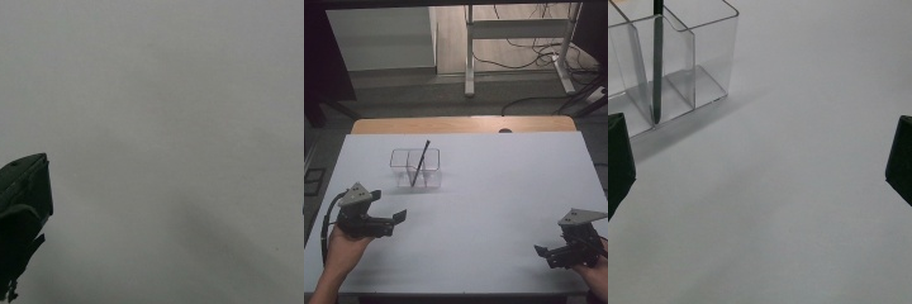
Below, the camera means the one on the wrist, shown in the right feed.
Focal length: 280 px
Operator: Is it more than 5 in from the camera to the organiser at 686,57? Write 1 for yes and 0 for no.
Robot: 1
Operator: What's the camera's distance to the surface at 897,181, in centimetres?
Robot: about 9.1 cm
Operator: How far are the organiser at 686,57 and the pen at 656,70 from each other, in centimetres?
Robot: about 2.4 cm
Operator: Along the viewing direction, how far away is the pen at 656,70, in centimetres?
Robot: about 19.4 cm
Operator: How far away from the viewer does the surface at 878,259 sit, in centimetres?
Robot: about 20.5 cm
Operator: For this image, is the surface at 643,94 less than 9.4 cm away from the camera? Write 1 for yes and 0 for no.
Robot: 0
